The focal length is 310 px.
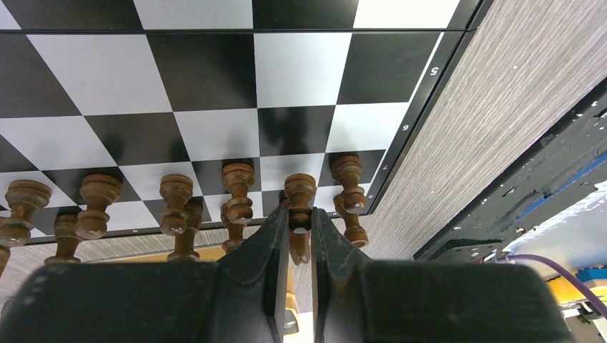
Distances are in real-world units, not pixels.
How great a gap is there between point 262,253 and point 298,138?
67 millimetres

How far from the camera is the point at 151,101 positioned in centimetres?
11.2

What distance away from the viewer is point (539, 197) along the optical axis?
0.905ft

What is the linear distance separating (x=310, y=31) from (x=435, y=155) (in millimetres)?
133

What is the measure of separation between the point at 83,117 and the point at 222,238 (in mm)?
164

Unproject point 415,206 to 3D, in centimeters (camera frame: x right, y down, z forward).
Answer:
(9.4, 3.0, 25.9)

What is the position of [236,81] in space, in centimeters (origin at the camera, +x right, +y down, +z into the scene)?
(-2.4, -3.2, 11.0)

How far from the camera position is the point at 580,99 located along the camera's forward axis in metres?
0.172

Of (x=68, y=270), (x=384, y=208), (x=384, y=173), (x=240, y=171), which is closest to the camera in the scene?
(x=68, y=270)

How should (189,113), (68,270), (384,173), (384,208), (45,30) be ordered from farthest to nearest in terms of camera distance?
(384,208)
(384,173)
(189,113)
(45,30)
(68,270)

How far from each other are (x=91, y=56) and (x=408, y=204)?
22.8 cm

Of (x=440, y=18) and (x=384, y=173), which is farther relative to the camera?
(x=384, y=173)

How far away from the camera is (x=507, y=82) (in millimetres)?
153

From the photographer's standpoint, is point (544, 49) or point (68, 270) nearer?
point (68, 270)

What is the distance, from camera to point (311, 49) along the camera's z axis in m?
0.103

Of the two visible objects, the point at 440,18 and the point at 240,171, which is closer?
the point at 440,18

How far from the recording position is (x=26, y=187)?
13.8cm

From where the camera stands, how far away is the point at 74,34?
8.8 cm

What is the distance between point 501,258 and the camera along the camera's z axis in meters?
0.419

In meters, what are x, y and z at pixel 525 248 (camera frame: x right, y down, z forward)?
(0.290, 0.100, 0.401)

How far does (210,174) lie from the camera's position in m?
0.154

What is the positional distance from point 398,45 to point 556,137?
0.162 meters

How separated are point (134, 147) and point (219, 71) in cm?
5.5
